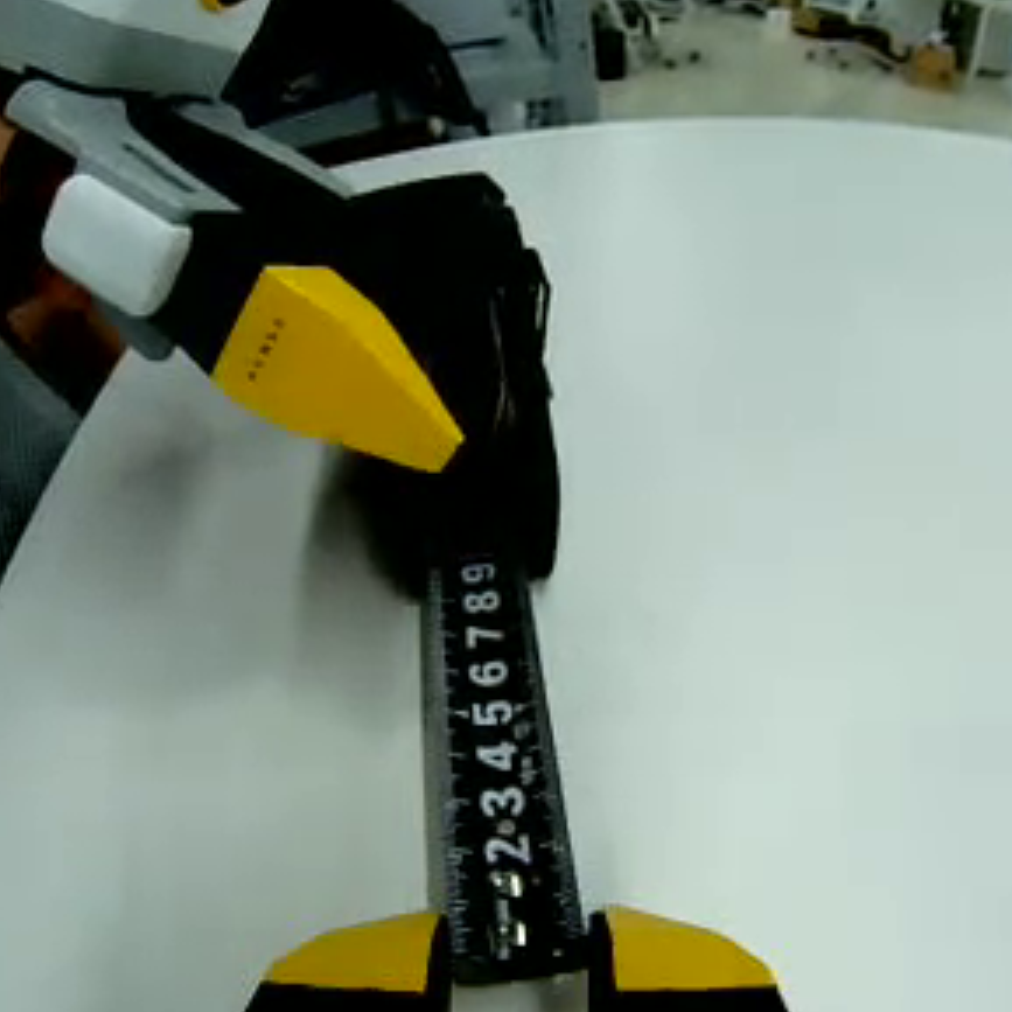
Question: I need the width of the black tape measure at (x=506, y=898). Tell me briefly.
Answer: Close to 2.3 centimeters.

